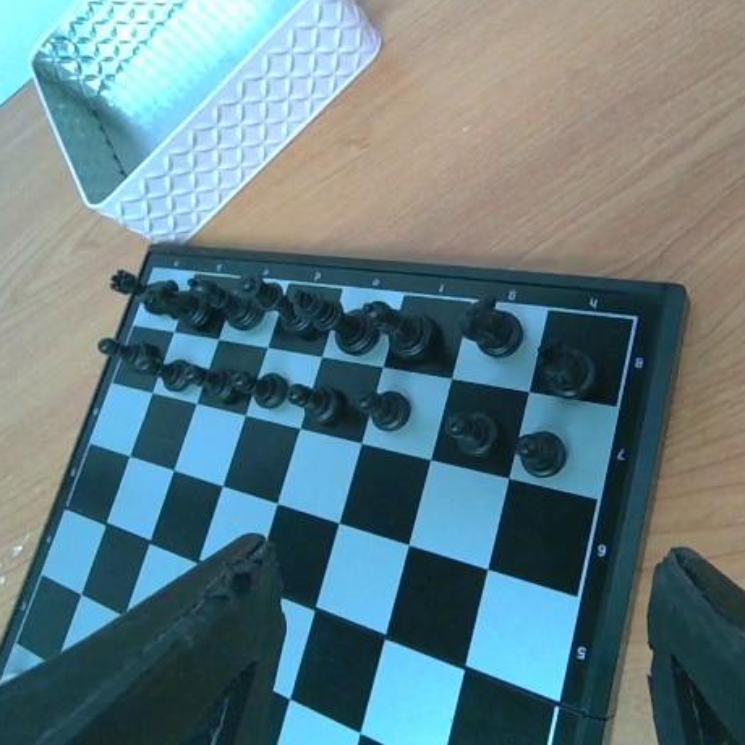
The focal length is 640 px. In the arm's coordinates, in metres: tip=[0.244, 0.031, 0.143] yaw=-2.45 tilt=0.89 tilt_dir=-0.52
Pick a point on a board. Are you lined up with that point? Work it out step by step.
Board: pixel (457, 583)
Going straight down, the gripper lands at: (626, 572)
Gap right in the picture ~ -0.057 m
Gap up in the picture ~ -0.003 m
Picture right, in the arm's axes = (cos(yaw), sin(yaw)) = (cos(-2.45), sin(-2.45)) = (-0.770, -0.638)
Picture up, in the arm's axes = (-sin(yaw), cos(yaw)) = (0.638, -0.770)
Move = gap right * picture right + gap up * picture up = -0.057 * (-0.770, -0.638) + (-0.003) * (0.638, -0.770) = (0.042, 0.039) m
New position = tip + move = (0.244, 0.031) + (0.042, 0.039) = (0.286, 0.070) m
Length of the move = sqrt(0.042**2 + 0.039**2) = 0.057 m
Lined up (within 0.02 m)? 0.057 >= 0.02, so no
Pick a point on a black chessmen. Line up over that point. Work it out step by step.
Black chessmen: pixel (498, 332)
Going straight down, the gripper lands at: (626, 572)
Gap right in the picture ~ -0.035 m
Gap up in the picture ~ 0.081 m
Picture right, in the arm's axes = (cos(yaw), sin(yaw)) = (cos(-2.45), sin(-2.45)) = (-0.770, -0.638)
Picture up, in the arm's axes = (-sin(yaw), cos(yaw)) = (0.638, -0.770)
Move = gap right * picture right + gap up * picture up = -0.035 * (-0.770, -0.638) + 0.081 * (0.638, -0.770) = (0.079, -0.040) m
New position = tip + move = (0.244, 0.031) + (0.079, -0.040) = (0.323, -0.009) m
Length of the move = sqrt(0.079**2 + (-0.040)**2) = 0.089 m
Lined up already (within 0.02 m)? 0.089 >= 0.02, so no
